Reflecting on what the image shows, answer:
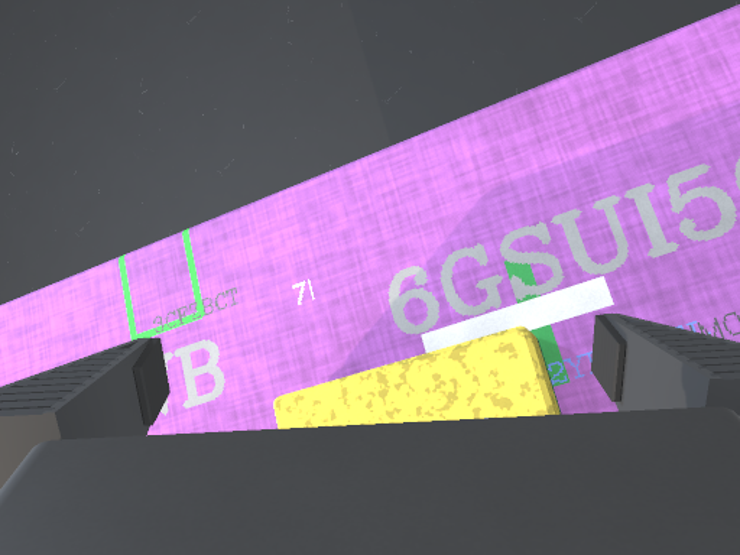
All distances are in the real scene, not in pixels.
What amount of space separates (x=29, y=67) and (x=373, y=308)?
1267mm

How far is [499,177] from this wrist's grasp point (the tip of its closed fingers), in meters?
0.135

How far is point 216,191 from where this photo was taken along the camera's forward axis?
108.5cm

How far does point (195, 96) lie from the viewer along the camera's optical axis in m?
1.134

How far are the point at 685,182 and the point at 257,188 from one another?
86.9cm

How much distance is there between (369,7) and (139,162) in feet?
1.540

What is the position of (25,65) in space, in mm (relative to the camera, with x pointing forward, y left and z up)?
(1286, 668, 410)

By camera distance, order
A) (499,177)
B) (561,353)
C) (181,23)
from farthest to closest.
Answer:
1. (181,23)
2. (499,177)
3. (561,353)

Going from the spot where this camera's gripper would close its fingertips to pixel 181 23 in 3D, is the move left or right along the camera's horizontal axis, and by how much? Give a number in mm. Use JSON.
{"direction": "left", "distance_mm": 336}

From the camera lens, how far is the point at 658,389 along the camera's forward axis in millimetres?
133

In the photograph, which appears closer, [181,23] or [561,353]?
[561,353]

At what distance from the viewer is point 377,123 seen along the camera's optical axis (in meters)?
1.009

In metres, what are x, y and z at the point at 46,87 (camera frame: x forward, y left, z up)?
(1.256, 0.612, 0.360)

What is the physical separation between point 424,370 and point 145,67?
43.91 inches

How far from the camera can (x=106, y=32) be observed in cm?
123.0

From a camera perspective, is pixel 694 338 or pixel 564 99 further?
pixel 564 99

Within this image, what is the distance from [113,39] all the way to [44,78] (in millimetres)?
165

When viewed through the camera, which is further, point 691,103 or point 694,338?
point 691,103

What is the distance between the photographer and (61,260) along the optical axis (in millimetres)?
1168

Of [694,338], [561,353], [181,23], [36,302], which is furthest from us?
[181,23]

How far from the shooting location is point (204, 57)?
3.751ft

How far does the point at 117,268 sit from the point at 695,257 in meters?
0.261

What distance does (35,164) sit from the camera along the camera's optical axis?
123.0 cm

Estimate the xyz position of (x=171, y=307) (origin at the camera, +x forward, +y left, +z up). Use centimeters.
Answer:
(31.7, 9.5, -1.4)

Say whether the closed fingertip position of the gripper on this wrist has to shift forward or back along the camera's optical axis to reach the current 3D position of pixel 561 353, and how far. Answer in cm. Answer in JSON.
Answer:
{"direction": "forward", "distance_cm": 8.9}

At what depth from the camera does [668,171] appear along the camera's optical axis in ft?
0.830

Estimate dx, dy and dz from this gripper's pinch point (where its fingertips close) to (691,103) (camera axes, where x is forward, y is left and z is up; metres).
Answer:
(0.089, -0.121, 0.086)
